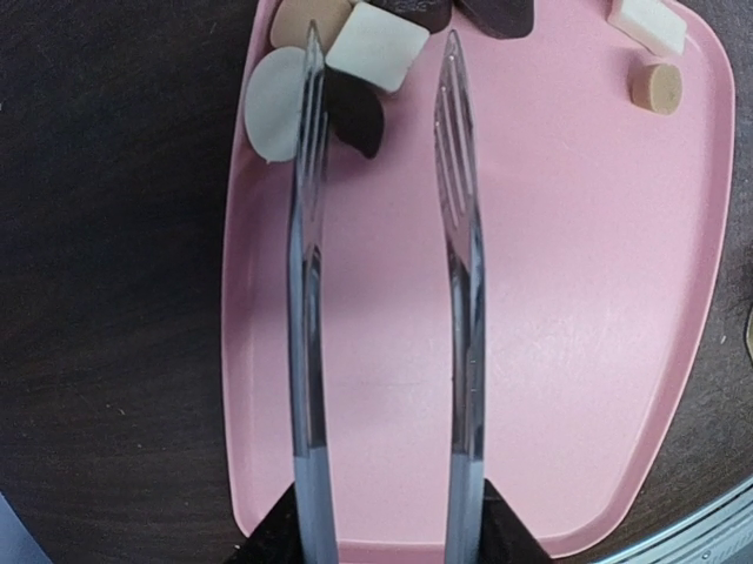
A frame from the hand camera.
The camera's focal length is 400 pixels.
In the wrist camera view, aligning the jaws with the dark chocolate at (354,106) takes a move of 1 cm left and 9 cm up.
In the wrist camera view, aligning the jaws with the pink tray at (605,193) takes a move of 9 cm right and 6 cm up.
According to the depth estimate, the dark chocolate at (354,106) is 12 cm from the camera.
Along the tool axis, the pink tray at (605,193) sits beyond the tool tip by 9 cm.
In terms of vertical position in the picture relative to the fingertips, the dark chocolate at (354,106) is further up.
